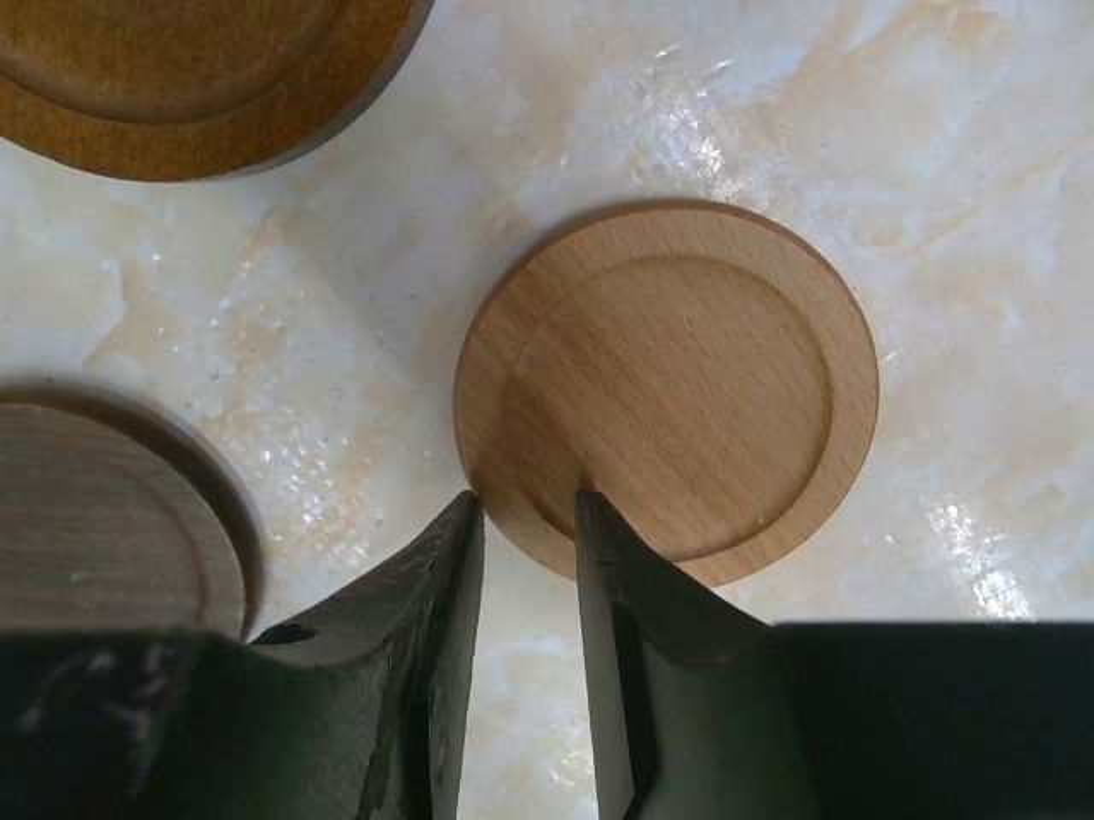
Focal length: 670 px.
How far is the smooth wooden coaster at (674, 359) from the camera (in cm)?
14.3
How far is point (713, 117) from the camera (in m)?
0.128
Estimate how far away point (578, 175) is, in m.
0.132
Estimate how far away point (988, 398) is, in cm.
14.7
